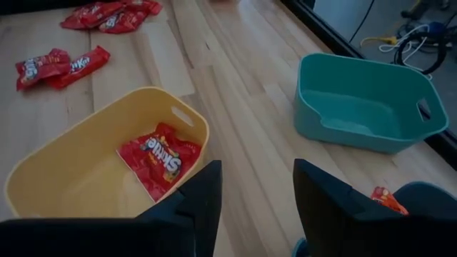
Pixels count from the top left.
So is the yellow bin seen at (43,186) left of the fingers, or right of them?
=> Left.
